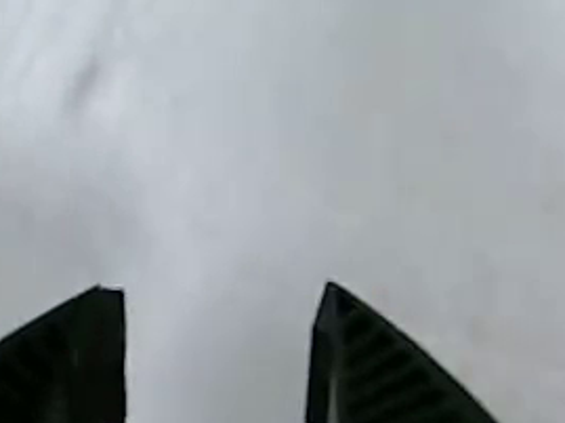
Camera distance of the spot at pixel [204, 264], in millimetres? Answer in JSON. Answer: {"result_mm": 175}
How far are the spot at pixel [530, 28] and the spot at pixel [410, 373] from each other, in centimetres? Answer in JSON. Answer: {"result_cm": 11.1}
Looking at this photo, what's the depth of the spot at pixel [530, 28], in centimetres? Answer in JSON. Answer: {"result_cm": 20.4}
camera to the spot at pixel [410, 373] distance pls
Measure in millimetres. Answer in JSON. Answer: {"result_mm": 116}
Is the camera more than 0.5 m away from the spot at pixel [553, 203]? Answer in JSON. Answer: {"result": false}
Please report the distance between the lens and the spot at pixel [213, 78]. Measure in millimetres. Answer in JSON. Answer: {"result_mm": 187}
